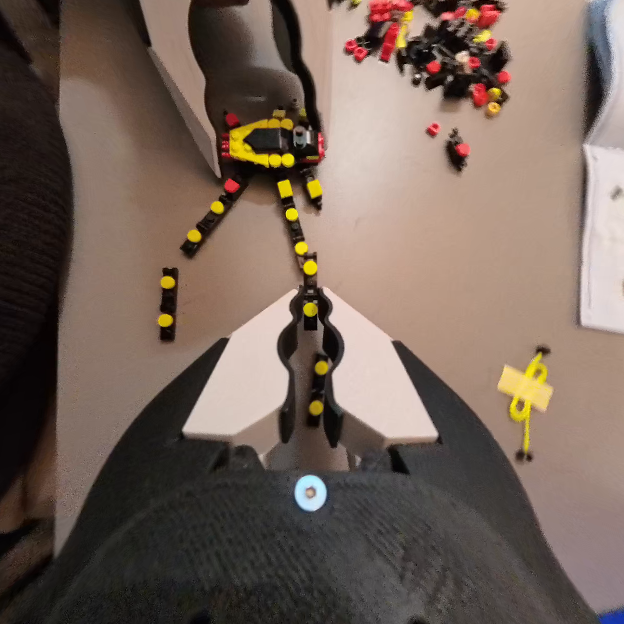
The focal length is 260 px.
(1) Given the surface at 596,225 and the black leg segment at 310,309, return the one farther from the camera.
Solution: The surface at 596,225.
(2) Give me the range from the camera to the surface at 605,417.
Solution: 17.2 cm.
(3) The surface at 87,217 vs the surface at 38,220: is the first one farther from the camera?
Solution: Yes.
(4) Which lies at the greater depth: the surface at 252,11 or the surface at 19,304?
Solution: The surface at 252,11.
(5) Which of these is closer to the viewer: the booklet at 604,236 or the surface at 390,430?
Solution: The surface at 390,430.
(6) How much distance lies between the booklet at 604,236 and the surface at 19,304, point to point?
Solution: 36.7 cm.
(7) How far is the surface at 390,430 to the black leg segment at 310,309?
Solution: 9.1 cm.
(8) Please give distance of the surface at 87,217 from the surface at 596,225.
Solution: 35.2 cm.
